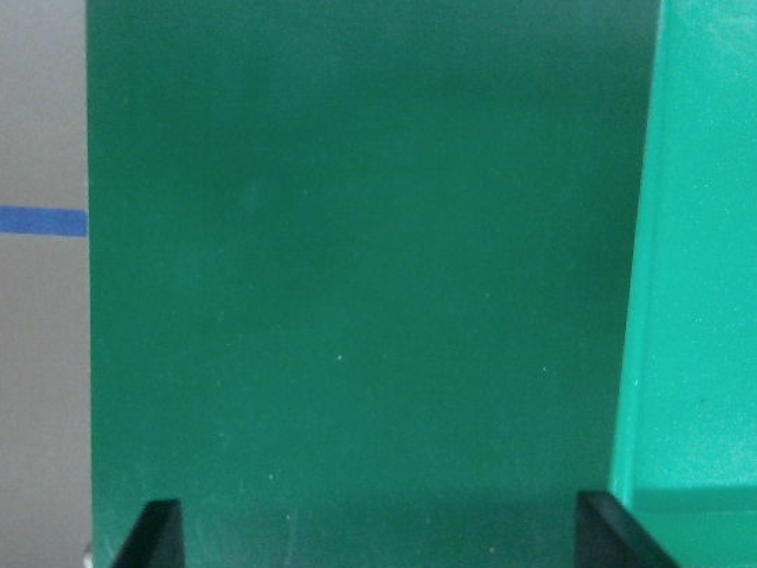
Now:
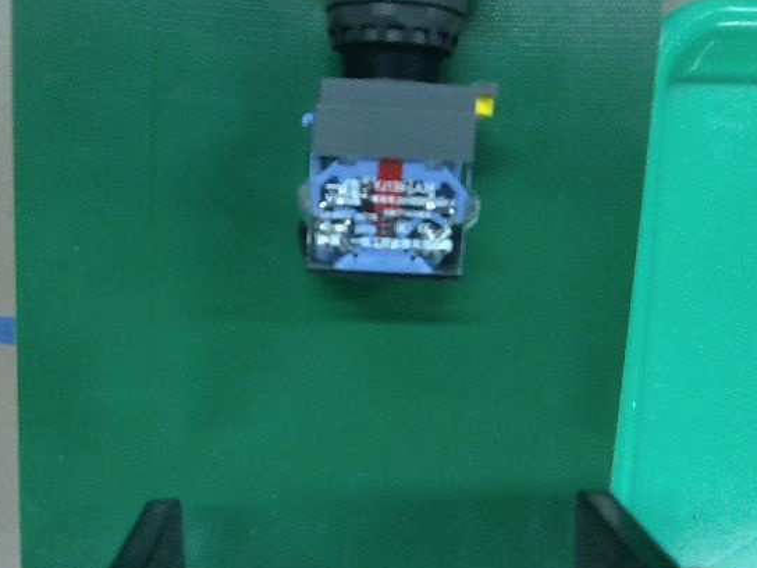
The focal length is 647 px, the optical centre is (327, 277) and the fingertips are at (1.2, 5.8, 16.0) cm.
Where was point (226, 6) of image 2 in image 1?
out of view
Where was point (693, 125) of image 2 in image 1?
[699, 24]
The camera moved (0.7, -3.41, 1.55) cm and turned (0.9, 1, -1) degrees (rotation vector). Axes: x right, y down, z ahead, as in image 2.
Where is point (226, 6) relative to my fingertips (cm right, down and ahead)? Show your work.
Match in image 1: out of view, so can't triangulate
Depth by eye ≈ 15.1 cm
Right of the camera = (x - centre x) * depth / focal length = (226 - 327) * 15.1 / 647 = -2.4 cm
Down from the camera = (y - centre y) * depth / focal length = (6 - 277) * 15.1 / 647 = -6.3 cm
Offset = (right, down, depth) - fingertips = (-2.4, -6.3, 15.1) - (1.2, 5.8, 16.0) = (-3.6, -12.1, -0.9) cm
Between the fingers? no
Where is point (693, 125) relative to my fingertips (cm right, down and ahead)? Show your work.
Match in image 1: (699, 24)
Lens distortion: small
Without the rotation = (699, 24) rotated by (-0.9, -1, 1) degrees = (686, 44)
Shift in y = 44 - 125 = -81 px
Pixels from centre = 44 - 277 = -233 px
Depth = (focal length * move down - pixels from centre * move ahead) / shift = (647 * (-3.41) - (-233) * 1.55) / (-81) = (-2206.27 - (-361.15)) / (-81) = -1845.12 / (-81) = 22.8 cm
Right of the camera = (x - centre x) * depth / focal length = (693 - 327) * 22.8 / 647 = 12.9 cm
Down from the camera = (y - centre y) * depth / focal length = (125 - 277) * 22.8 / 647 = -5.4 cm
Offset = (right, down, depth) - fingertips = (12.9, -5.4, 22.8) - (1.2, 5.8, 16.0) = (11.7, -11.2, 6.8) cm
Between the fingers? no
